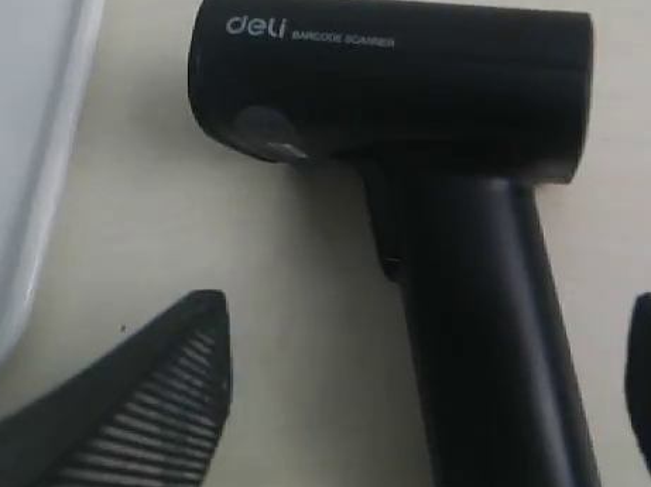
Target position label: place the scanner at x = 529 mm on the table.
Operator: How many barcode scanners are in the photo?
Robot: Just one
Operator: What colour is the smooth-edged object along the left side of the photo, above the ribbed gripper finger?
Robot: The object along the left side is white.
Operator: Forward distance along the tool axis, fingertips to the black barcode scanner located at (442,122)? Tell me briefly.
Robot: Looks like 0.057 metres.
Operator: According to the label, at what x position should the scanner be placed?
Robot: The scanner should be placed at x = 529 mm.
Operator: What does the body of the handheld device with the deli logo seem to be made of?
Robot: Hard plastic
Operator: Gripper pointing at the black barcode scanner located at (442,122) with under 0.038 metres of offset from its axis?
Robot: Yes.
